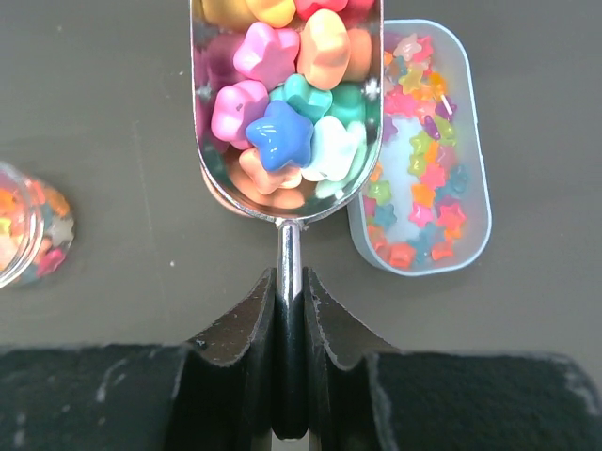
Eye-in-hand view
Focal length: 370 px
(1) Which is nearer in depth, the grey tray located at x=428, y=151 or point x=320, y=137?
Solution: point x=320, y=137
(2) Which is nearer in depth, point x=211, y=255 or point x=301, y=77?
Solution: point x=301, y=77
(3) Which is nearer in depth, point x=493, y=200 or point x=245, y=426?
Solution: point x=245, y=426
(4) what is distance between the grey tray located at x=428, y=151 and point x=398, y=117
I need it in inches. Number only.
Solution: 1.5
